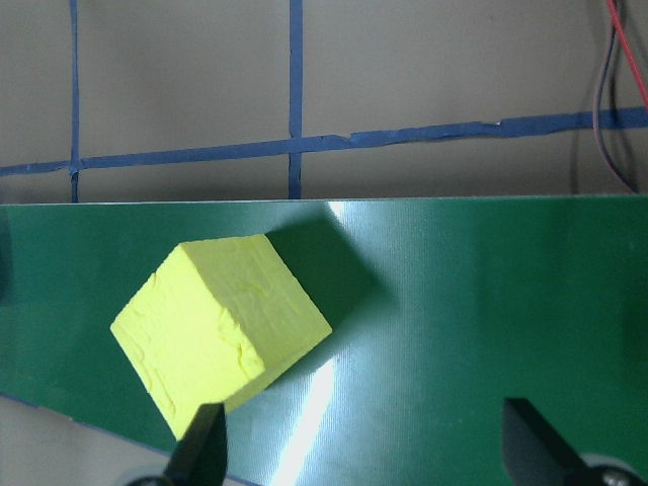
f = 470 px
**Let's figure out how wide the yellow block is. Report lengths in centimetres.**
Roughly 8.4 centimetres.

